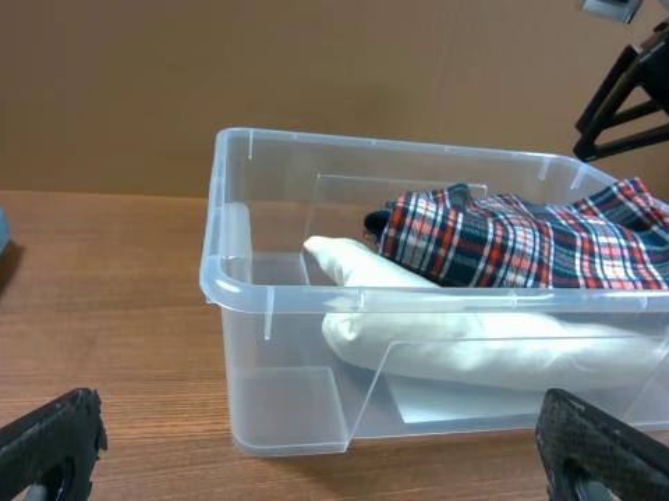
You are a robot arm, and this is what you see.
### Tell me the sideways offset of the plaid cloth at pixel (530, 237) relative to the end effector. (Unit: mm) A rough figure will do.
142 mm right

### Do we move right or left to line up with the cream roll at pixel (491, 341)?
right

